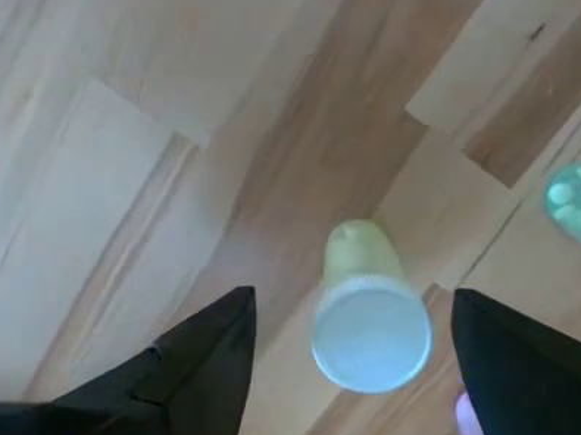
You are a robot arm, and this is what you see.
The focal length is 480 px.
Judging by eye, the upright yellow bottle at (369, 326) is 99mm from the camera.
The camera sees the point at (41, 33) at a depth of 159mm.
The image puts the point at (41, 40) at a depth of 160mm.
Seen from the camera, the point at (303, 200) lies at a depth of 165mm.
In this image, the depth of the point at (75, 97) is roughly 164mm.
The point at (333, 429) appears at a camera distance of 188mm.
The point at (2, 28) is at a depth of 160mm.
